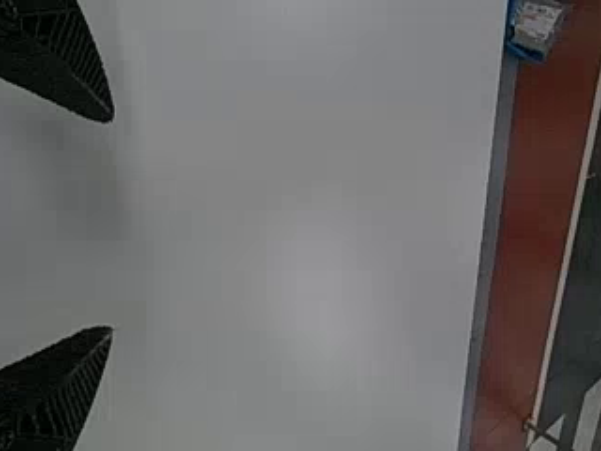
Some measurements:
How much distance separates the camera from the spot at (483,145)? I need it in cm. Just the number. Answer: 37.3
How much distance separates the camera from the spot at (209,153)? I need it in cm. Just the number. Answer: 22.7
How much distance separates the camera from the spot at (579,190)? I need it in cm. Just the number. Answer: 257.7
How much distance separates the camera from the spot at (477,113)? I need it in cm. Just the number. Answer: 35.5
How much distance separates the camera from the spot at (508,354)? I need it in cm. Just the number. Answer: 252.1
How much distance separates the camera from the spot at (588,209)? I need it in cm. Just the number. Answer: 273.3
